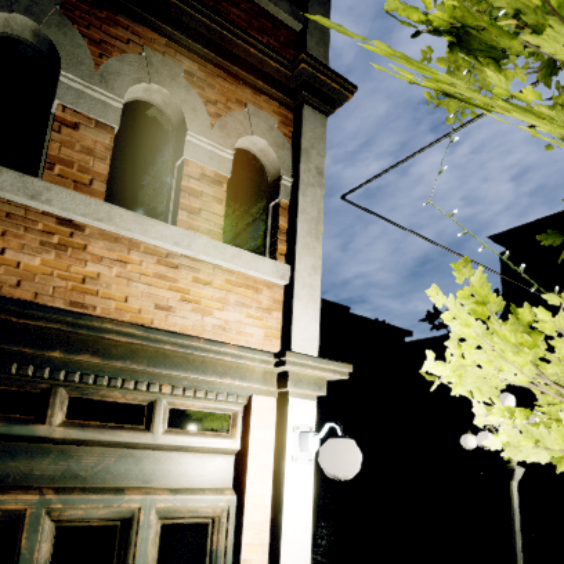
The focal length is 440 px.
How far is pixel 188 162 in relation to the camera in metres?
3.74

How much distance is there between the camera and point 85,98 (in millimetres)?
3309

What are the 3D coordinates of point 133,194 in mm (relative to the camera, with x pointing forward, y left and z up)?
(3548, 1189, 675)

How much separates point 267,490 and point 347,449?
823mm

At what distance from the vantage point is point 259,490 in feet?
10.9

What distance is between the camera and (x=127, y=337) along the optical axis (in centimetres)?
284

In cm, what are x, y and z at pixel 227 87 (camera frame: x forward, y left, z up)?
(422, 51, 171)

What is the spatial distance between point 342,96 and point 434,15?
349cm

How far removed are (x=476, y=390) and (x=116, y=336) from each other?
2.31 metres

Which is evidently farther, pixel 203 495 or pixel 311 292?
pixel 311 292

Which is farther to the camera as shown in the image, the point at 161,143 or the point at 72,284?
the point at 161,143

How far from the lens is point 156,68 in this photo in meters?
3.76

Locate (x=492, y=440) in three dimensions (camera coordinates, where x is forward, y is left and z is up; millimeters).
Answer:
(2680, -1270, -972)

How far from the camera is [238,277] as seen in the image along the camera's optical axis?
3746 mm

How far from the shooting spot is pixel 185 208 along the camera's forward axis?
3.61 m

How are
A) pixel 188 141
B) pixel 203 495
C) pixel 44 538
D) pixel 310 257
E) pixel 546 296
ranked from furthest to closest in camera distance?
pixel 310 257 → pixel 188 141 → pixel 203 495 → pixel 44 538 → pixel 546 296

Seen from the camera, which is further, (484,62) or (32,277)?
(484,62)

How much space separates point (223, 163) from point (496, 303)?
95.7 inches

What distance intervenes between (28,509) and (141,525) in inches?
29.8

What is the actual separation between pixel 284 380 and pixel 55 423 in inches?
68.0

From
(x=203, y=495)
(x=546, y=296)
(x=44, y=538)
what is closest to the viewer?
(x=546, y=296)

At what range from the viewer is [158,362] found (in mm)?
3047

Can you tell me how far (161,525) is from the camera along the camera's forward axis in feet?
10.0
